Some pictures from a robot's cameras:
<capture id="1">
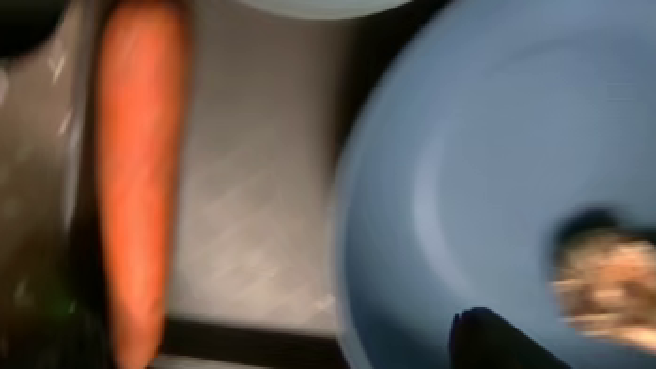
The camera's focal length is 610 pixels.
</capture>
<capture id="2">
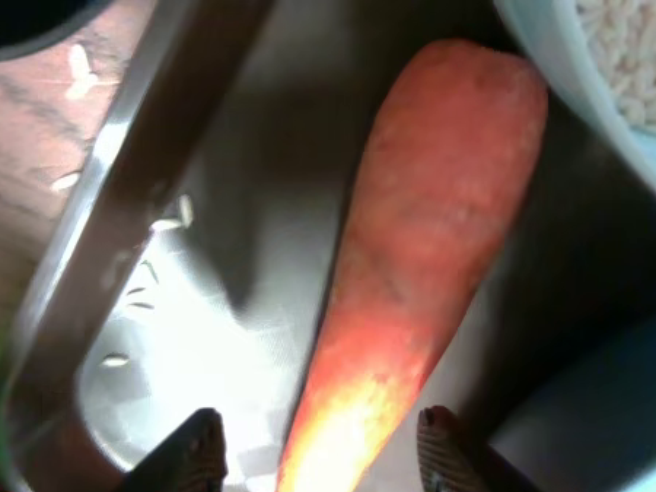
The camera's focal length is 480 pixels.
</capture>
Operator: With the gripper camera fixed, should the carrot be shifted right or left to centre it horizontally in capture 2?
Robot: left
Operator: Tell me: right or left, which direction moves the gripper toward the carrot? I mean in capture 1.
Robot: left
